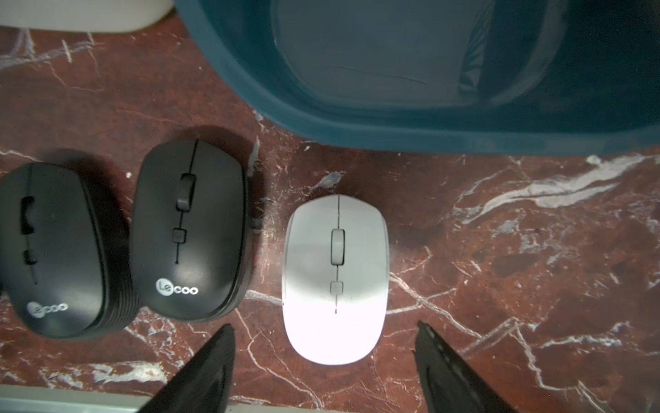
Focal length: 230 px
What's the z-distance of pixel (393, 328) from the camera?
Approx. 16.1cm.

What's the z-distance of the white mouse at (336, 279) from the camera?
Approx. 11.9cm.

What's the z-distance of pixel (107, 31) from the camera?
Approx. 11.3cm.

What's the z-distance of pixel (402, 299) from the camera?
Approx. 15.5cm.

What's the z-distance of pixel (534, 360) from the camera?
Approx. 16.9cm.

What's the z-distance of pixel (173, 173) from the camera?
Approx. 11.4cm.

